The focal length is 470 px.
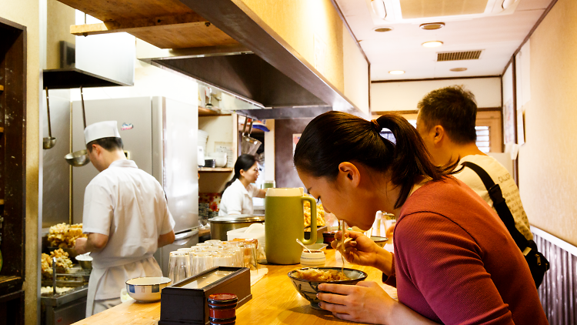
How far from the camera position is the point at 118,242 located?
3.05 m

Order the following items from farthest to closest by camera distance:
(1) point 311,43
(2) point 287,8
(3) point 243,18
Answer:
(1) point 311,43 → (2) point 287,8 → (3) point 243,18

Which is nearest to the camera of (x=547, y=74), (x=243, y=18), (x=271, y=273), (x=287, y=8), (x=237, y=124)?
(x=243, y=18)

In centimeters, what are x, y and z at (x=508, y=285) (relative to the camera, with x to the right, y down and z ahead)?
(48, 27, 101)

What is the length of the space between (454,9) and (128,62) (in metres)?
2.39

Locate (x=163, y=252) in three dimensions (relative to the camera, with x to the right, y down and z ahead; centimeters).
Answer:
(-115, 83, 428)

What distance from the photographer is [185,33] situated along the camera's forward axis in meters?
1.84

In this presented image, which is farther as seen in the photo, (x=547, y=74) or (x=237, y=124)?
(x=237, y=124)

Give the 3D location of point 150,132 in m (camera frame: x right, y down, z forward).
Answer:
(-1.27, -0.27, 4.27)

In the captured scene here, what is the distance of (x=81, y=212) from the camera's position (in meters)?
4.41

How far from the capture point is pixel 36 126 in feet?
9.16

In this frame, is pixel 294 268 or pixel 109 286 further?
pixel 109 286

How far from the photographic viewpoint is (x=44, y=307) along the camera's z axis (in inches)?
116

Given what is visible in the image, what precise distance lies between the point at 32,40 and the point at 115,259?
1.44 m

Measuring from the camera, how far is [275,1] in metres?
2.01

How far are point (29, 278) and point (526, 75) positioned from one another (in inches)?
183

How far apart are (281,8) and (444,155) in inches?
44.9

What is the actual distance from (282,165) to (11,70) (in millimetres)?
4914

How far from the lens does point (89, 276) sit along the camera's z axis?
3.37m

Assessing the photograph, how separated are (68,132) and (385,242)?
3452mm

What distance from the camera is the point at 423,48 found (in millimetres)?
5000

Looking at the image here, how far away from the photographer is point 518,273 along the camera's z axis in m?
1.02

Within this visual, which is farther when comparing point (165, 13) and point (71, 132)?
point (71, 132)
